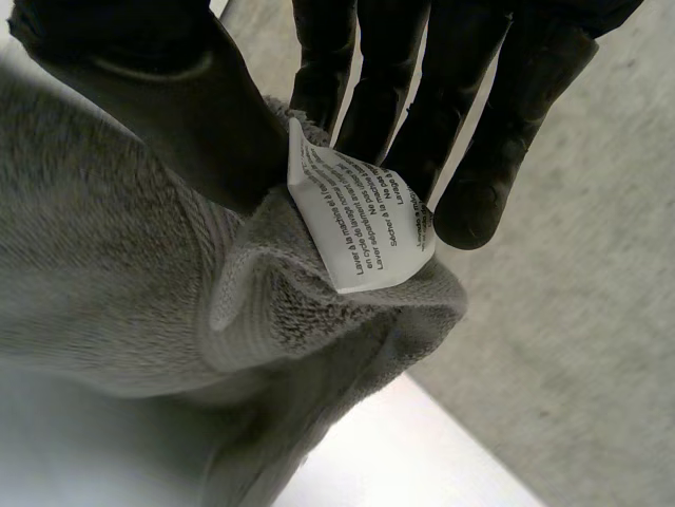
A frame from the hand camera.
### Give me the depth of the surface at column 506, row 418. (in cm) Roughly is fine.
Depth: 65 cm.

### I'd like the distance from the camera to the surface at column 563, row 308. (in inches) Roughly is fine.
The camera is 24 in from the surface at column 563, row 308.

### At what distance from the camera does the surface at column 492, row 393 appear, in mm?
I'd say 660 mm.

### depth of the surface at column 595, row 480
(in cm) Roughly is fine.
Depth: 59 cm.

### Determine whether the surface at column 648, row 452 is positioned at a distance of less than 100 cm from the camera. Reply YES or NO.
YES.

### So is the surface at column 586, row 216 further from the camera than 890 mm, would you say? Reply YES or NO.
NO.

